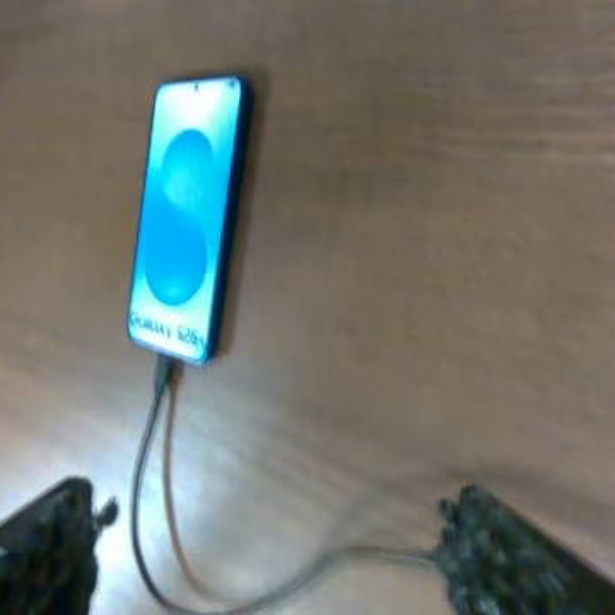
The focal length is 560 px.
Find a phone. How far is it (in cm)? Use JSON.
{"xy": [204, 105], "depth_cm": 31.1}
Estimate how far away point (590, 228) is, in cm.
20.4
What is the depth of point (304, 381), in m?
0.280
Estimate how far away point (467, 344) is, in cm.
23.1
